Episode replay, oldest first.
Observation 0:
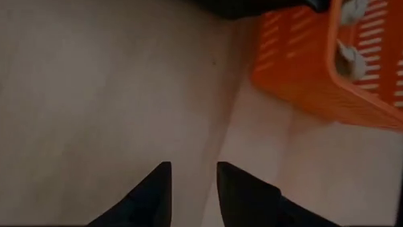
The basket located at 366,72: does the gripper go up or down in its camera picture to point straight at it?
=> up
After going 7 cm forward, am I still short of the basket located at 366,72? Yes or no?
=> yes
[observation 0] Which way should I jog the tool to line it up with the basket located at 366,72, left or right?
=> right
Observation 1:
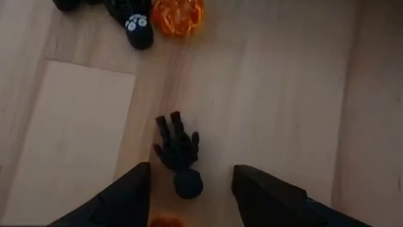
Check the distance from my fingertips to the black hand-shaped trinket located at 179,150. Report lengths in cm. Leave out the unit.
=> 1.4
